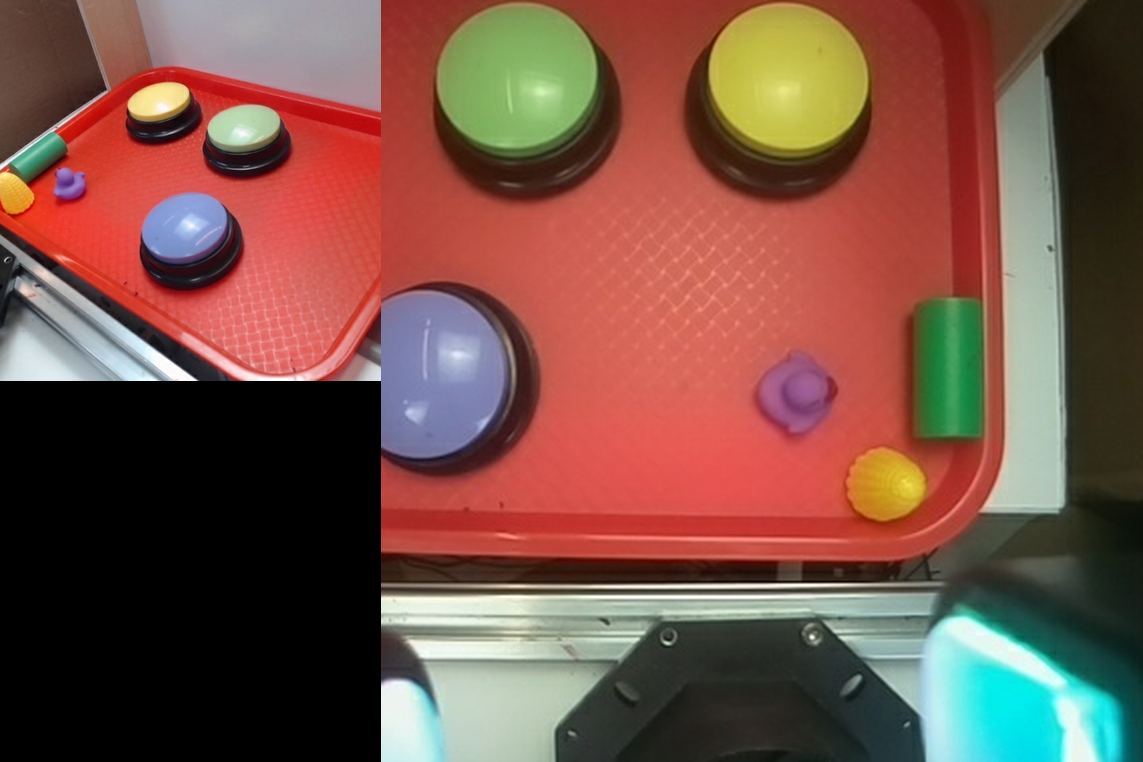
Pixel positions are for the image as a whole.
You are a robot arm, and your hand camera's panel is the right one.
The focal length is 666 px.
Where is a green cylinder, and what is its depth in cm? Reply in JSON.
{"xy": [948, 369], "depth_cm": 28.5}
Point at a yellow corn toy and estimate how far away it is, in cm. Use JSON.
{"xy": [886, 483], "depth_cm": 28.8}
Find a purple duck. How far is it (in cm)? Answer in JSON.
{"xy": [794, 389], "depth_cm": 28.6}
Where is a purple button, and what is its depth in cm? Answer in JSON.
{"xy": [432, 377], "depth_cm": 27.4}
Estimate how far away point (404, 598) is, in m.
0.284
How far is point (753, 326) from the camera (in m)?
0.308
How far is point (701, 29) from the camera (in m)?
0.315
